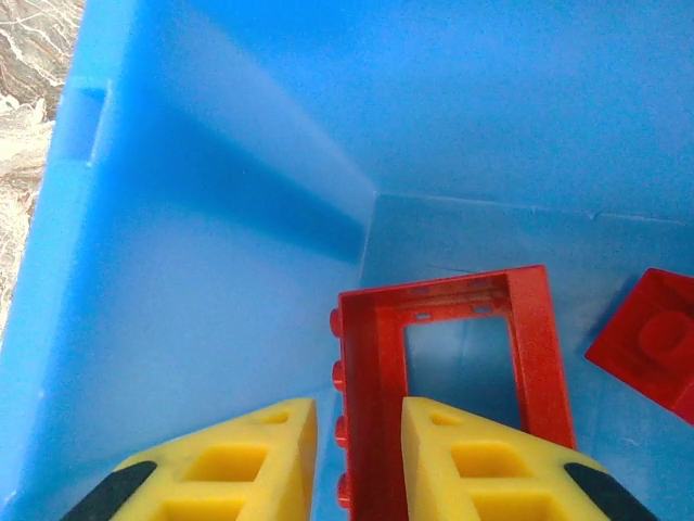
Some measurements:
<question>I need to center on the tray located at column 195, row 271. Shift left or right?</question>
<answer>left</answer>
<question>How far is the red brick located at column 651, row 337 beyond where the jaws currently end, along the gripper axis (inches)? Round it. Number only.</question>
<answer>1</answer>
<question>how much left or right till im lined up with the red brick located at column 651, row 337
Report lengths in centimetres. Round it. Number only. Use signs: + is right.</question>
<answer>+8</answer>
